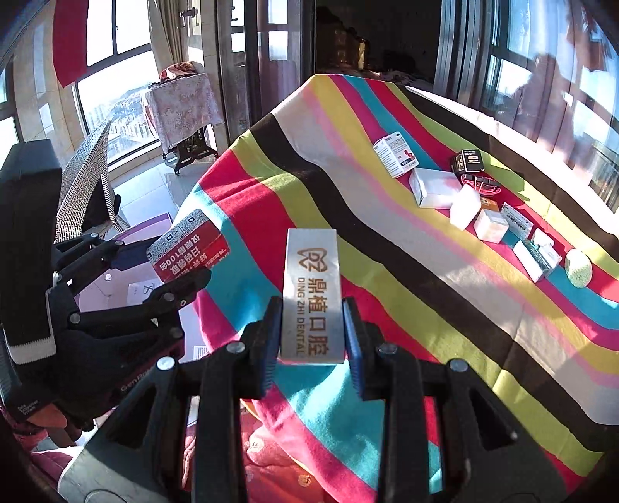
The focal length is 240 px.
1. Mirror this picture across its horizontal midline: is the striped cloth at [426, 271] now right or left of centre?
Right
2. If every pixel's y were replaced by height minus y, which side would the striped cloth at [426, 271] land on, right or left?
Right
